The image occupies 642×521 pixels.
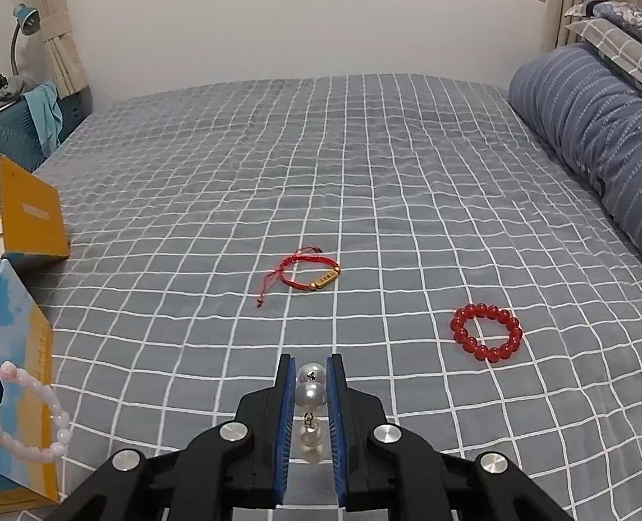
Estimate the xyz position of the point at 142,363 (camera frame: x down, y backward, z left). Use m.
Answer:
(0.100, -0.298, 0.177)

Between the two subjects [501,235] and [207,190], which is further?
[207,190]

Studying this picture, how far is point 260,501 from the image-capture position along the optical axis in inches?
2.32

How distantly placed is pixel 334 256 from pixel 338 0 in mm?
901

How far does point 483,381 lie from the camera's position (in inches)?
10.80

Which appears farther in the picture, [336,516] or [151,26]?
[151,26]

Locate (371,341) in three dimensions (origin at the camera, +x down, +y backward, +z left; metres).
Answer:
(0.076, -0.316, -0.047)

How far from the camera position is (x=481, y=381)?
27.5cm

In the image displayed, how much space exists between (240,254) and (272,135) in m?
0.435

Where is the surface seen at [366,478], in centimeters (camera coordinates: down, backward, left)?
(4.6, -6.3, -1.0)

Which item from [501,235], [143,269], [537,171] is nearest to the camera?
[143,269]

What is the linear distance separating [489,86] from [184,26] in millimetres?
1016

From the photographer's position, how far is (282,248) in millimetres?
440

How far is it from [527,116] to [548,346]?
29.55 inches

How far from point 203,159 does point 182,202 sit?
0.596 feet

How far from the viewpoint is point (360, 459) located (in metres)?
0.067

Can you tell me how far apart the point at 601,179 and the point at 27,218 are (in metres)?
0.943

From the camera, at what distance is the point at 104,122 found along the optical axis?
93.7cm

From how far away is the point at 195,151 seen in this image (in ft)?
2.426

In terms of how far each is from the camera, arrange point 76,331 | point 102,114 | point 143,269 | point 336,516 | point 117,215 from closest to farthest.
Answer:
point 336,516 → point 76,331 → point 143,269 → point 117,215 → point 102,114

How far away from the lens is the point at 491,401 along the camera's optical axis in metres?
0.257

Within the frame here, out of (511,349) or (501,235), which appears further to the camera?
(501,235)

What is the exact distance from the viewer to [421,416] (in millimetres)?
253
